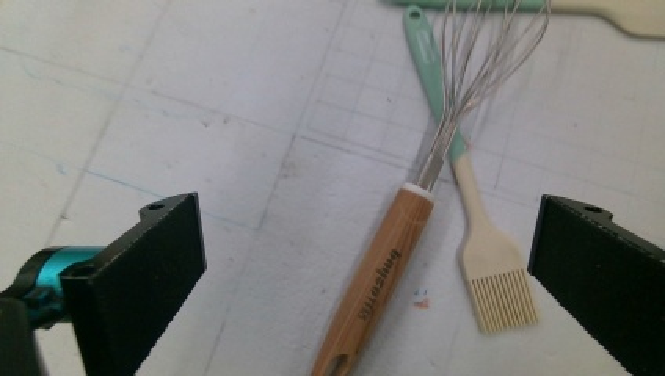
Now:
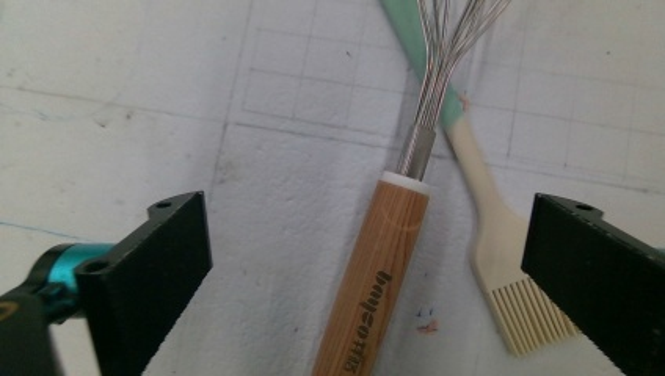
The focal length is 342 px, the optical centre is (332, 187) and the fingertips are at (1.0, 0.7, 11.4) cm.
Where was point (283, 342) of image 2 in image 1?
[312, 299]
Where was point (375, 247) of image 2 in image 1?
[392, 232]
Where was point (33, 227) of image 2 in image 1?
[144, 190]
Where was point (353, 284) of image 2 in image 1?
[372, 256]
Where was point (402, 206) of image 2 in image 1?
[414, 206]
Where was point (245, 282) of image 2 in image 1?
[291, 251]
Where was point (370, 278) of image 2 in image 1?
[386, 252]
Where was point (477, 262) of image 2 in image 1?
[463, 259]
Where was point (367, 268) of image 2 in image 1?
[384, 245]
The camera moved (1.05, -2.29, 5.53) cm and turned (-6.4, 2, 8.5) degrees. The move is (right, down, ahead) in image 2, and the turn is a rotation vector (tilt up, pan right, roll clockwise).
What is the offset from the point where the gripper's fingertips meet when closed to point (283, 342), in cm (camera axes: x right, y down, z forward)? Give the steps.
In image 1: (312, 299)
Lens distortion: small
Without the rotation = (312, 299) rotated by (6.4, -2, -8.5) degrees = (314, 261)
Parallax in y = 261 - 342 = -81 px
Pixels from centre = 261 - 187 = 74 px
Depth = (focal length * move down - pixels from centre * move ahead) / parallax = (342 * (-2.29) - 74 * 5.53) / (-81) = (-783.18 - 409.22) / (-81) = -1192.4 / (-81) = 14.7 cm
Right of the camera = (x - centre x) * depth / focal length = (283 - 332) * 14.7 / 342 = -2.1 cm
Down from the camera = (y - centre y) * depth / focal length = (342 - 187) * 14.7 / 342 = 6.7 cm
From the fingertips = (right, down, depth) - fingertips = (-2.1, 6.7, 14.7) - (1.0, 0.7, 11.4) = (-3.1, 6.0, 3.3) cm
Would the fingertips close on that exact spot? no
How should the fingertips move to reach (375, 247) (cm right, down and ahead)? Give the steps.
In image 1: (392, 232)
Lens distortion: small
Without the rotation = (392, 232) rotated by (6.4, -2, -8.5) degrees = (383, 185)
Parallax in y = 185 - 247 = -62 px
Pixels from centre = 185 - 187 = -2 px
Depth = (focal length * move down - pixels from centre * move ahead) / parallax = (342 * (-2.29) - (-2) * 5.53) / (-62) = (-783.18 - (-11.06)) / (-62) = -772.12 / (-62) = 12.5 cm
Right of the camera = (x - centre x) * depth / focal length = (375 - 332) * 12.5 / 342 = 1.6 cm
Down from the camera = (y - centre y) * depth / focal length = (247 - 187) * 12.5 / 342 = 2.2 cm
From the fingertips = (right, down, depth) - fingertips = (1.6, 2.2, 12.5) - (1.0, 0.7, 11.4) = (0.6, 1.5, 1.1) cm
Would the fingertips close on that exact spot? maybe
